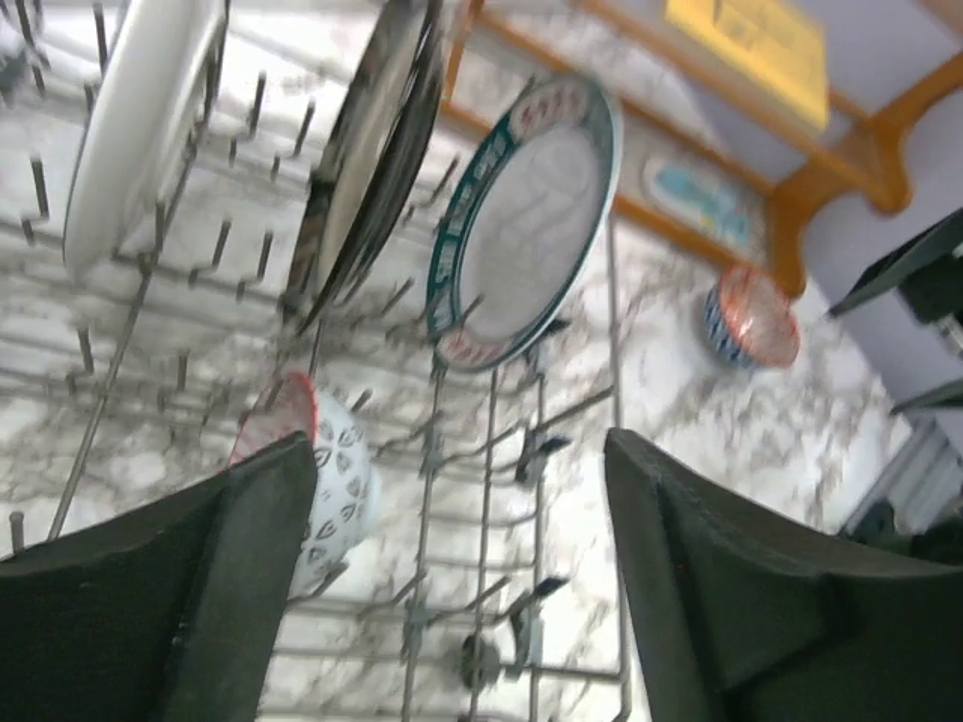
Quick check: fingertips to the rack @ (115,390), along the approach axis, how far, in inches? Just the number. 5.6
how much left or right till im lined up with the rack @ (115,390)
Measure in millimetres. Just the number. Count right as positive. -221
